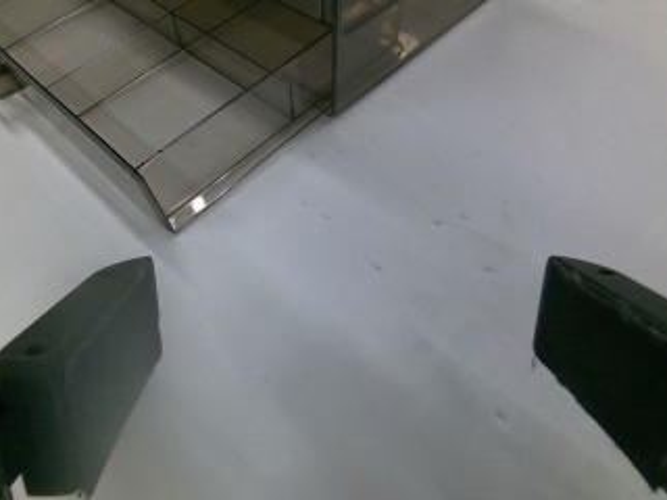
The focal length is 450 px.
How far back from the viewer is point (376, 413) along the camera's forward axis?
124 mm

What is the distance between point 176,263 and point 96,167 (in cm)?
5.8

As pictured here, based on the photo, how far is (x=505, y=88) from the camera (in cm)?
19.5

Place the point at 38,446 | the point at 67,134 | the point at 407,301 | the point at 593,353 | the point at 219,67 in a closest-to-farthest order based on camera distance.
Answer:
the point at 38,446 → the point at 593,353 → the point at 407,301 → the point at 67,134 → the point at 219,67

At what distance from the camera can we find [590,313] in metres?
0.082

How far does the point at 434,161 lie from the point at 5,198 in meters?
0.161

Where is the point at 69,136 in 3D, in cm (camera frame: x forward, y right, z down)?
(17.8, -10.8, -4.7)

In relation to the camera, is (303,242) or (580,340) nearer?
(580,340)

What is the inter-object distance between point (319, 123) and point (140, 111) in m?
0.076

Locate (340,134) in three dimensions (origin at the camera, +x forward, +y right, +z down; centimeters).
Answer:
(17.9, 0.3, -4.6)

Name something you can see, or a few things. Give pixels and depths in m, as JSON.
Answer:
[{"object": "open drawer", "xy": [165, 103], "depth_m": 0.188}]

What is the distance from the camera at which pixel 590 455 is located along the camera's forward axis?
0.391 feet

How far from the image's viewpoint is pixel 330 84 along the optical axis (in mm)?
170

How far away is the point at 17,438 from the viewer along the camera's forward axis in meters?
0.059

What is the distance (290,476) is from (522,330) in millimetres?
78

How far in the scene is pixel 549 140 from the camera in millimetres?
179

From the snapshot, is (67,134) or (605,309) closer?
(605,309)

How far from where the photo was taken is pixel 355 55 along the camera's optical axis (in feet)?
0.549
